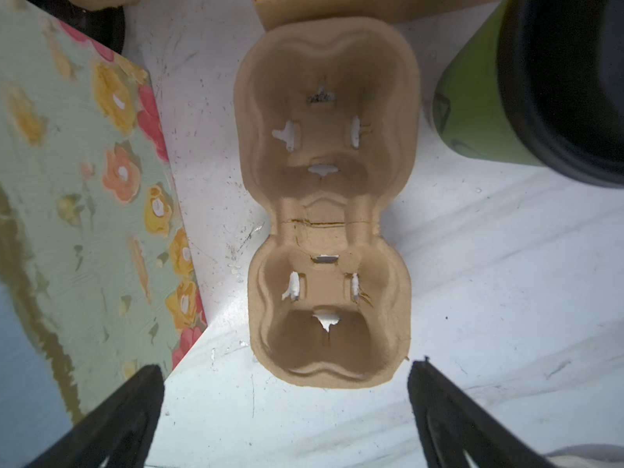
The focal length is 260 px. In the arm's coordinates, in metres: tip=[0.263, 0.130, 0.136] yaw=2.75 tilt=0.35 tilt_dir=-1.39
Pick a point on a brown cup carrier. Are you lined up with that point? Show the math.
Brown cup carrier: pixel (327, 101)
Spot straight below the gripper: (309, 264)
Offset right in the image ≈ 0.011 m
Offset up in the image ≈ 0.115 m
Image right, in the arm's axes = (cos(yaw), sin(yaw)) = (cos(2.75), sin(2.75)) = (-0.924, 0.382)
Image up, in the arm's axes = (-sin(yaw), cos(yaw)) = (-0.382, -0.924)
Move = offset right * image right + offset up * image up = 0.011 * (-0.924, 0.382) + 0.115 * (-0.382, -0.924) = (-0.054, -0.102) m
Goal = tip + move = (0.263, 0.130) + (-0.054, -0.102) = (0.209, 0.028) m
Length of the move = sqrt((-0.054)^2 + (-0.102)^2) = 0.115 m
Lined up (within 0.02 m)? 0.115 >= 0.02, so no
